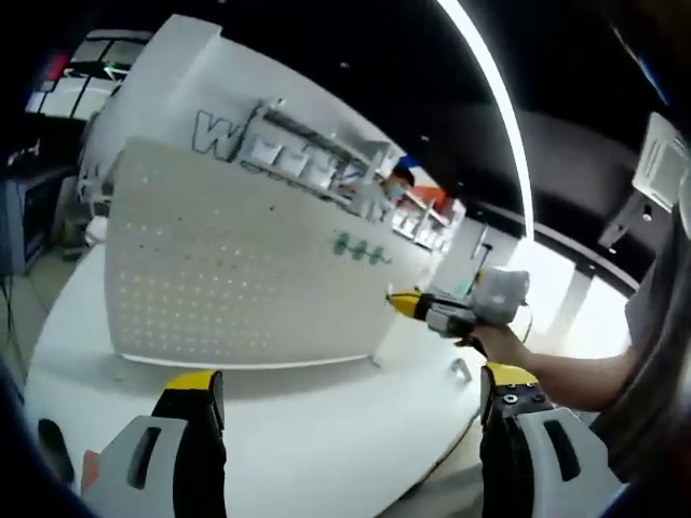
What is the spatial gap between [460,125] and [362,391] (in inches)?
116.58

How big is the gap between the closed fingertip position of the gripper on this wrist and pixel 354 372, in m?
0.518

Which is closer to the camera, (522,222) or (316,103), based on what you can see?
(316,103)

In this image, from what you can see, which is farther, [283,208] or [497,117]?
[497,117]

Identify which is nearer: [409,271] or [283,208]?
[283,208]

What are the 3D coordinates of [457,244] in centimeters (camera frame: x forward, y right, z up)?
(496.1, 253.9, 45.1)

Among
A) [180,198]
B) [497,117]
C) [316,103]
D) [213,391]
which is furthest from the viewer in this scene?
[316,103]

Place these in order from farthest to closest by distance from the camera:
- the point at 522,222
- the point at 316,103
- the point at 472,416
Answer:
the point at 522,222
the point at 316,103
the point at 472,416

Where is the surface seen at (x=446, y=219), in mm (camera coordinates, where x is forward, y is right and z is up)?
(4457, 2044, 924)

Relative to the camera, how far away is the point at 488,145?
7.522 feet

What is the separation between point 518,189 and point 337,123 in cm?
305.5

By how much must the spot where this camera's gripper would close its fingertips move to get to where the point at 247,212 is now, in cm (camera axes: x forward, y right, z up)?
(17.8, -14.3, 12.5)

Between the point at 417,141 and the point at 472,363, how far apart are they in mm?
3201

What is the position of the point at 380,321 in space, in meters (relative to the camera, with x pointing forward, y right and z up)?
(0.635, 0.089, -0.163)

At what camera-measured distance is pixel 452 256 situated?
16.245 ft

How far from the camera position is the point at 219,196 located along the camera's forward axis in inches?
10.55

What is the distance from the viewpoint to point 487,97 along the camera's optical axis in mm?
1507

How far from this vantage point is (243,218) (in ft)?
0.991

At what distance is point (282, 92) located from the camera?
2.117 m

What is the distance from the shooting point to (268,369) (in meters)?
0.448

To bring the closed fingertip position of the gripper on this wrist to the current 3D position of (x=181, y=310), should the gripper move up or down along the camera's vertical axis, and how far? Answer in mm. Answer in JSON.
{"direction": "down", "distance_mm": 25}

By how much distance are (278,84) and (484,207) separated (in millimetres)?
4664

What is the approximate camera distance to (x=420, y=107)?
219.2 centimetres

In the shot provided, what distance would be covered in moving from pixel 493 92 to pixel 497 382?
6.901 feet

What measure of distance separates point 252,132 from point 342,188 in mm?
1568

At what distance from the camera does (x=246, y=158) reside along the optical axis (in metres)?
1.770

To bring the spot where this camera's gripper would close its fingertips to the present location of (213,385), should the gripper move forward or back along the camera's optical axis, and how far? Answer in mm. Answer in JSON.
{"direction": "back", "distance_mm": 47}
